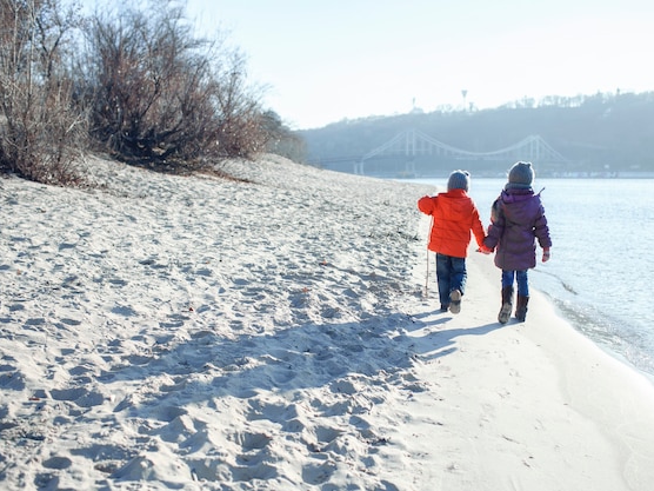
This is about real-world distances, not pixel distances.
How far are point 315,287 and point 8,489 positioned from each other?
11.8 feet

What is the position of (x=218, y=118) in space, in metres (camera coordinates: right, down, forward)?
(-2.87, -3.35, 16.35)

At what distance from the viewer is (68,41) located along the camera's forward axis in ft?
47.9

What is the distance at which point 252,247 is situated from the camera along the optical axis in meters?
7.29

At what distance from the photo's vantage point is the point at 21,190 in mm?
8579

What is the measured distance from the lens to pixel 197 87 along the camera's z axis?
51.0 feet

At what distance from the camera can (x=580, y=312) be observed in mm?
7094

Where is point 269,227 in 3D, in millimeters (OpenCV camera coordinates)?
(-825, -255, 8972)

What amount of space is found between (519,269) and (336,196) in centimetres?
1129

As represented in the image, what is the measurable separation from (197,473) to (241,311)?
2.37 m

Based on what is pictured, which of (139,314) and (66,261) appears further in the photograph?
(66,261)

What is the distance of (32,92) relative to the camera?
9.32 m

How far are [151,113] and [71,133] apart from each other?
5055 millimetres

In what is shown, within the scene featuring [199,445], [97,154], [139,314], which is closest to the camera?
[199,445]

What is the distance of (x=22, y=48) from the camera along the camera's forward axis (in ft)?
33.4

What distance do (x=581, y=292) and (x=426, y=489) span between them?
6.75 metres

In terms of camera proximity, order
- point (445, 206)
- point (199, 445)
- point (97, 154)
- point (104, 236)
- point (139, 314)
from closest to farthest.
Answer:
point (199, 445)
point (139, 314)
point (445, 206)
point (104, 236)
point (97, 154)

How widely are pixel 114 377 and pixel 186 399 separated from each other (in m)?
0.50

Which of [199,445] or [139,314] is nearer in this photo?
[199,445]

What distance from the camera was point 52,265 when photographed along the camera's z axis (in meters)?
5.38

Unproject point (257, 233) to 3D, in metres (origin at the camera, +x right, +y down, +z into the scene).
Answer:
(-0.94, -0.16, 8.33)

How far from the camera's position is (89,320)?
419 cm
